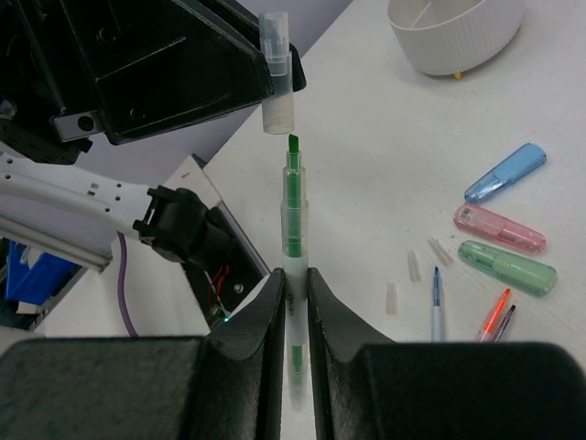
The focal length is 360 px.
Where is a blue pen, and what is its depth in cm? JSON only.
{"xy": [437, 302], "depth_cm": 35.6}
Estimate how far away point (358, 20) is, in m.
0.65
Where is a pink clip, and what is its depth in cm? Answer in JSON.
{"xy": [499, 229], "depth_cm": 34.7}
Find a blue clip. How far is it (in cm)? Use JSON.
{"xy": [505, 172], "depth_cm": 36.7}
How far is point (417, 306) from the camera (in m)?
0.37
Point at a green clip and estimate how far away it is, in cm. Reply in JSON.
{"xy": [506, 266], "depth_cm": 32.9}
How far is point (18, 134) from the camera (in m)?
0.23
